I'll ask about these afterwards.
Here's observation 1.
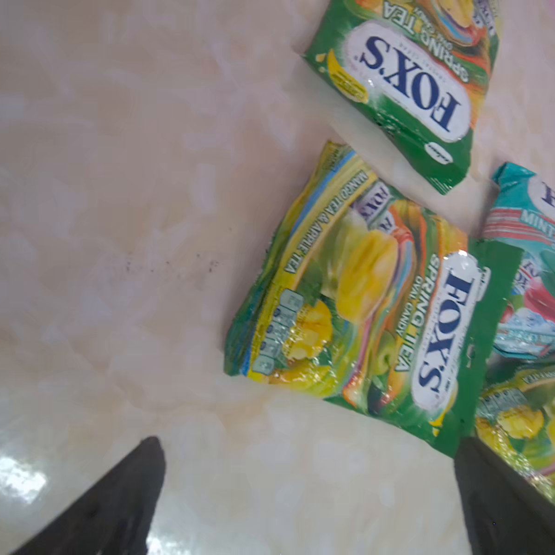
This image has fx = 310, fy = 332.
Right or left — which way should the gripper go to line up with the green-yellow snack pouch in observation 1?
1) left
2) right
2)
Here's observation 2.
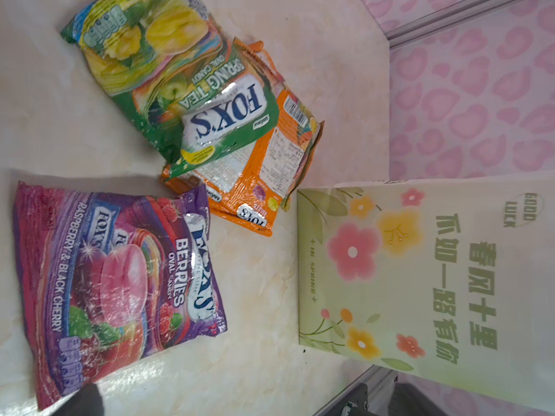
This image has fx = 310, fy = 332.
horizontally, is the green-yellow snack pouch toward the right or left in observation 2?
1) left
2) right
1)
